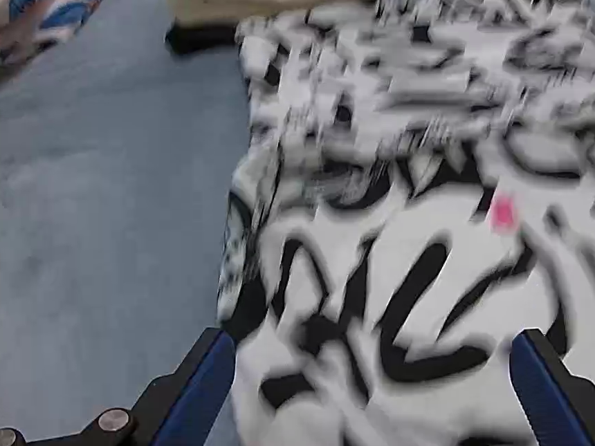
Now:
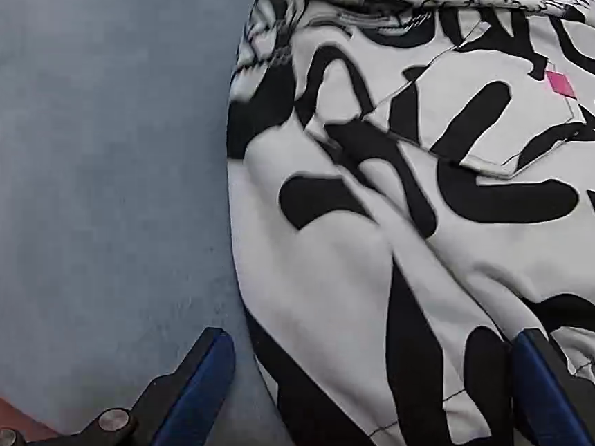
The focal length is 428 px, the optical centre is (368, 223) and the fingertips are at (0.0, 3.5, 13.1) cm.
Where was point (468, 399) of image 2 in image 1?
out of view
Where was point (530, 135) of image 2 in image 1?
[461, 293]
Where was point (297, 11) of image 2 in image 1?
[265, 204]
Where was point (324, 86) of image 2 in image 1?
[290, 282]
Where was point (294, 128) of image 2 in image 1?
[268, 329]
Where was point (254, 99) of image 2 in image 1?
[235, 315]
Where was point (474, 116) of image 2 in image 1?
[412, 286]
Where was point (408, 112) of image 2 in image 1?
[358, 293]
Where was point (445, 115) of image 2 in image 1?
[388, 291]
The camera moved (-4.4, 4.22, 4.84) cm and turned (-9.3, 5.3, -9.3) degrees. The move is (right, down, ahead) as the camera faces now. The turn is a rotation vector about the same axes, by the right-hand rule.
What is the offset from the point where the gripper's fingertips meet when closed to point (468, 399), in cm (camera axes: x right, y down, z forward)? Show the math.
In image 1: out of view, so can't triangulate
Estimated depth ~ 10.8 cm
Right of the camera ~ 2.8 cm
Down from the camera ~ 4.8 cm
Offset = (right, down, depth) - fingertips = (2.8, 4.8, 10.8) - (0.0, 3.5, 13.1) = (2.8, 1.3, -2.3) cm
Between the fingers? maybe
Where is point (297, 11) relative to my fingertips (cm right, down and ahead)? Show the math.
In image 1: (265, 204)
Lens distortion: too large to triangulate
Estimated depth ~ 19.5 cm
Right of the camera ~ -3.6 cm
Down from the camera ~ -10.7 cm
Offset = (right, down, depth) - fingertips = (-3.6, -10.7, 19.5) - (0.0, 3.5, 13.1) = (-3.6, -14.2, 6.4) cm
Between the fingers? no
